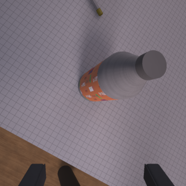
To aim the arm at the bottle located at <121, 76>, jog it 1.4 inches to the right and 2.0 inches up.
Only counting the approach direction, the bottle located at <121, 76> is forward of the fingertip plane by 4.2 inches.
